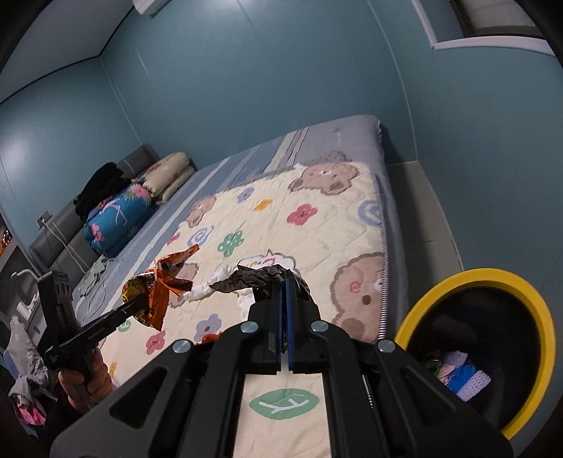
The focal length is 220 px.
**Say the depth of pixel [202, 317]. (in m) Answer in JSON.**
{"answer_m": 0.45}

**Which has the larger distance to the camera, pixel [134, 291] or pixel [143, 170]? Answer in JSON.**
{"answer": "pixel [143, 170]"}

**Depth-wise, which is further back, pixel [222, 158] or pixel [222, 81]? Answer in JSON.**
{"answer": "pixel [222, 158]"}

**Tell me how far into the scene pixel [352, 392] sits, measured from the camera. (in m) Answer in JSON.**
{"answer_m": 0.05}

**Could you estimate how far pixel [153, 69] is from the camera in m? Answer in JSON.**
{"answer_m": 1.43}

